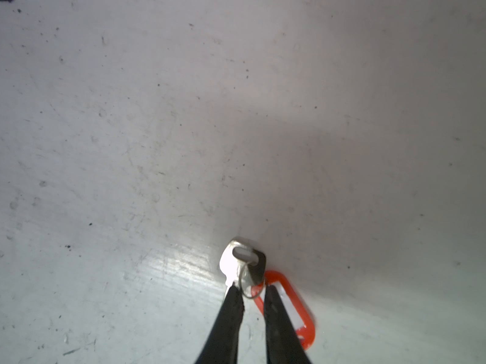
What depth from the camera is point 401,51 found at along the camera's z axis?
0.322 ft

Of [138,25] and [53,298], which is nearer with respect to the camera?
[138,25]

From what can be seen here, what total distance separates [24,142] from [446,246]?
0.236 m

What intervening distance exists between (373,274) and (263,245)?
6.4 cm

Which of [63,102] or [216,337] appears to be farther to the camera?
[63,102]

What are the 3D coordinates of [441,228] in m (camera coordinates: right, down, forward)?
(0.109, 0.024, 0.107)

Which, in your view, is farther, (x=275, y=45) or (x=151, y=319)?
(x=151, y=319)

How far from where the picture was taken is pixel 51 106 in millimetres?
111

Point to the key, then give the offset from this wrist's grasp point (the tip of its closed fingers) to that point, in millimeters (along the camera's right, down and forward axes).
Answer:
(236, 261), offset (-7, -8, 19)

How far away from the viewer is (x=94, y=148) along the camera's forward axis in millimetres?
113

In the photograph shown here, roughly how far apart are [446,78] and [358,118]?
0.155ft

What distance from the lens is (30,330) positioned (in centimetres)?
12.9

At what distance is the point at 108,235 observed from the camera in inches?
4.67

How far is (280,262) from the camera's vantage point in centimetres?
11.5

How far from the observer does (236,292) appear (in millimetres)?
88

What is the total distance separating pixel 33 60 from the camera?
10.9 cm

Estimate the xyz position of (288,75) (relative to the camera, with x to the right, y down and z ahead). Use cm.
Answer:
(2.3, -5.1, 10.2)

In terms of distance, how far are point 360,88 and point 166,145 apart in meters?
0.104
